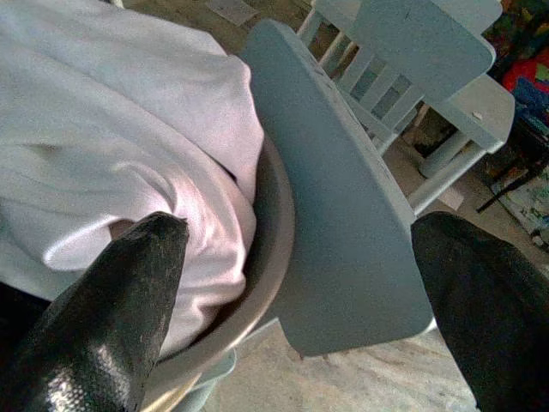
So how far away from us is point <510, 302> in this picture? Round it.

Approximately 6 cm.

Point <154, 161> from the point at <269, 257>, distance? Round it.

Roughly 11 cm in a straight line.

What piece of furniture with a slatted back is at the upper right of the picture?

A grey plastic chair

Point <154, 161> closer than point <493, 301>? Write 1 for yes and 0 for no.

0

What's the depth to the point at <269, 257>? Round it.

That's 27 cm.

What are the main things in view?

White cloth, round basin, grey chairs, black gripper fingers

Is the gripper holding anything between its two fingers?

No, its fingers are spread apart and it does not appear to be gripping anything.

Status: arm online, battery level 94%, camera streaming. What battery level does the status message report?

94%

